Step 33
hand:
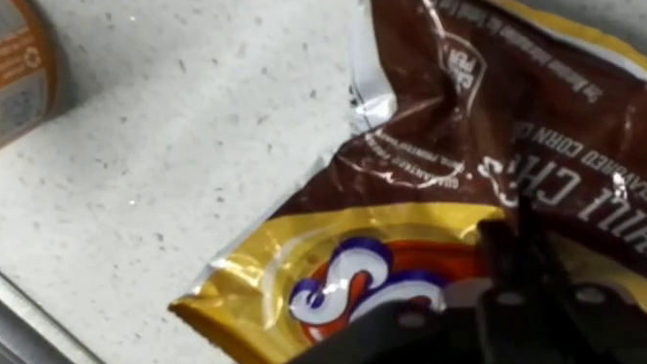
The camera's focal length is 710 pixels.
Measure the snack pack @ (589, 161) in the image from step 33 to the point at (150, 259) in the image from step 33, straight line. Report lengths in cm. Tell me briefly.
Looks like 15.7cm.
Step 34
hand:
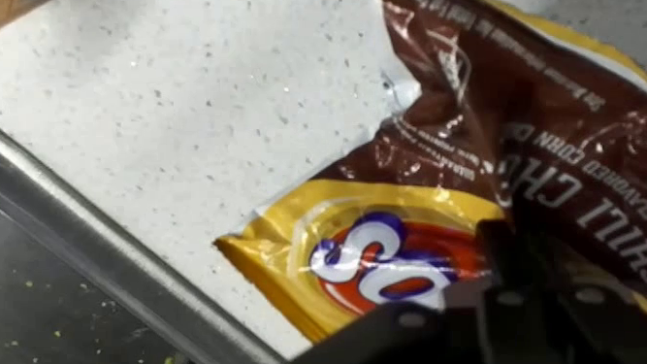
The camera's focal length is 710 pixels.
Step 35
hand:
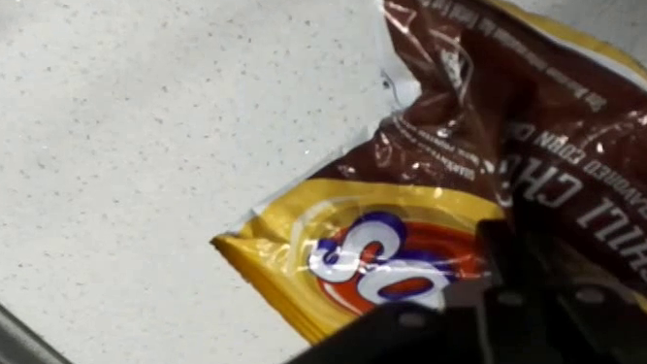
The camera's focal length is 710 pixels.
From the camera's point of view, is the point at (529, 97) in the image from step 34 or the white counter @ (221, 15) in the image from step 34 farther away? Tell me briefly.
It would be the white counter @ (221, 15) in the image from step 34.
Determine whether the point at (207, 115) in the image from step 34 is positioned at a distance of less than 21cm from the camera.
No
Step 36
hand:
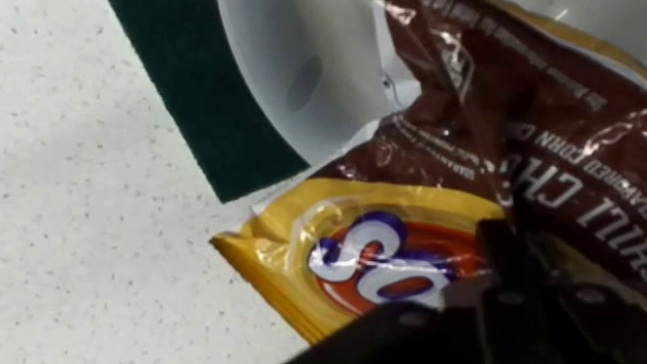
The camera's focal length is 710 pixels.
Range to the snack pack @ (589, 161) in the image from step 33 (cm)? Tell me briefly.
Looks like 14.7cm.
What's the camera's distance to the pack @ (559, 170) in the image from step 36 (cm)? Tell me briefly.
Approximately 15.0cm.
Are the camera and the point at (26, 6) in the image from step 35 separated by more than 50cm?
No
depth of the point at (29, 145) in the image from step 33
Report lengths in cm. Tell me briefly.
The camera is 24.1cm from the point at (29, 145) in the image from step 33.
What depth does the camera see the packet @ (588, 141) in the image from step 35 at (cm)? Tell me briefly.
About 14.5cm.
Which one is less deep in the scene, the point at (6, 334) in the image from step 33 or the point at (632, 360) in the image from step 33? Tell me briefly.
The point at (632, 360) in the image from step 33, it seems.
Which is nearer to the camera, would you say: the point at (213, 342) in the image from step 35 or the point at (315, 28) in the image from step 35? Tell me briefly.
It's the point at (315, 28) in the image from step 35.
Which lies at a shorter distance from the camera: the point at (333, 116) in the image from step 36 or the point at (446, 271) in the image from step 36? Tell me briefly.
The point at (446, 271) in the image from step 36, I think.
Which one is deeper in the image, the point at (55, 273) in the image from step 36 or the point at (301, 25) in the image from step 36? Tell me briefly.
The point at (55, 273) in the image from step 36 is the more distant one.
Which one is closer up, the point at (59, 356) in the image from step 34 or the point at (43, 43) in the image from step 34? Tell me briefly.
The point at (43, 43) in the image from step 34.
